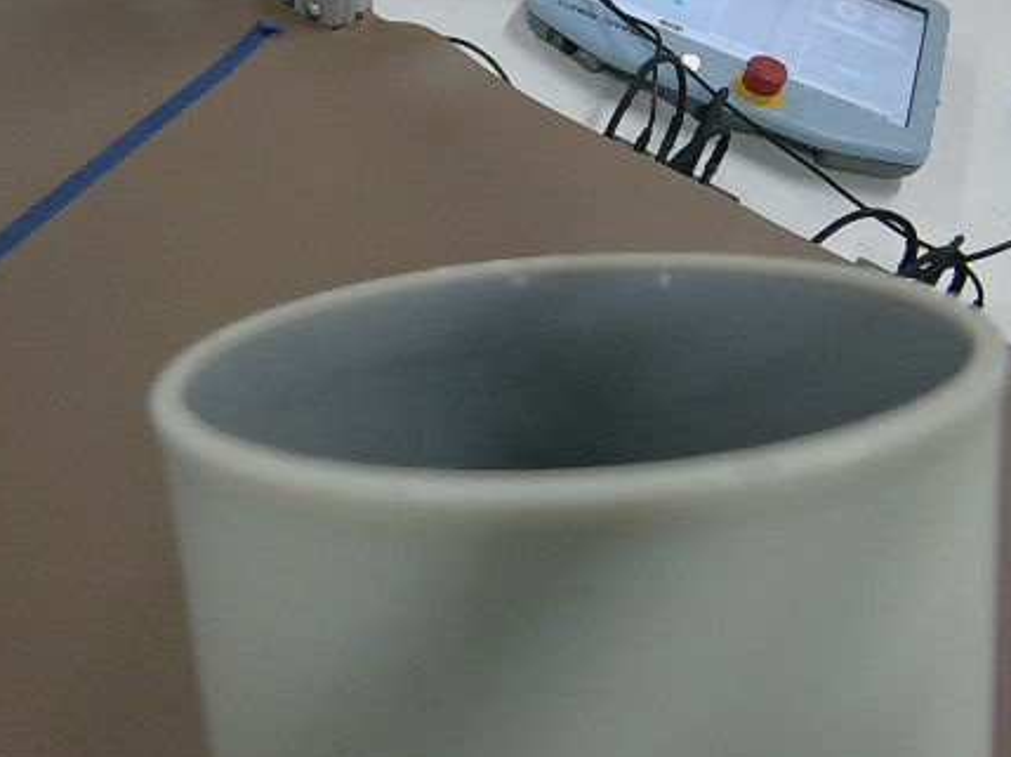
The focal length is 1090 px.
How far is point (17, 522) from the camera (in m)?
0.376
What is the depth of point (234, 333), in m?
0.122
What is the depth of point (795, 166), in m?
0.745
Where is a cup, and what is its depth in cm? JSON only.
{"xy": [573, 541], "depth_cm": 7.4}
